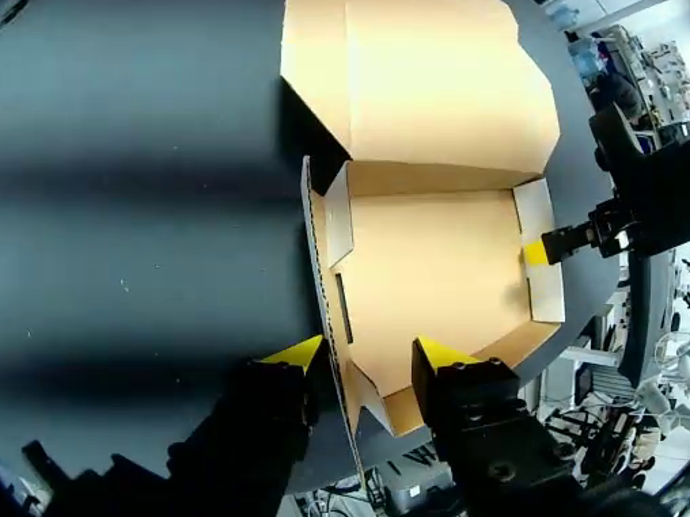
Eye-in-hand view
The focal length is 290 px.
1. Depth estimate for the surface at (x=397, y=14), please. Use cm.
Approx. 13cm.
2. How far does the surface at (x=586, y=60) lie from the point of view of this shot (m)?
Approx. 1.74m.
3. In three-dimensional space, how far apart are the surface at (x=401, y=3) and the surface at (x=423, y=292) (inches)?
Approx. 8in.
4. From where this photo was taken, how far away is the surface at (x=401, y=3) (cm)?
Approx. 12cm.
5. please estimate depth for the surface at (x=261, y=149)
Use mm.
Approx. 159mm.
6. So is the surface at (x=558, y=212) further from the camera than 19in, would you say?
No.
